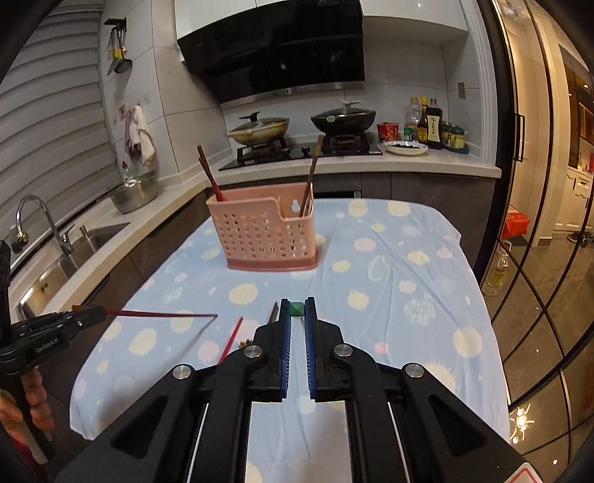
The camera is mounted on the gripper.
The picture puts the spot at (327, 125) at a depth of ninety-two centimetres.
The spot at (115, 252) lies at roughly fifty-one centimetres from the camera.
The estimated depth of the spot at (136, 95) from the camera is seventy-two centimetres.
As the crow flies, the spot at (432, 351) to the spot at (327, 125) is ninety-six centimetres.
The spot at (432, 351) and the spot at (370, 67) differ in depth, and the closer of them is the spot at (432, 351).
From the lens, the spot at (284, 142) is about one hundred twenty centimetres away.
By my estimate, the spot at (395, 83) is one hundred centimetres from the camera.
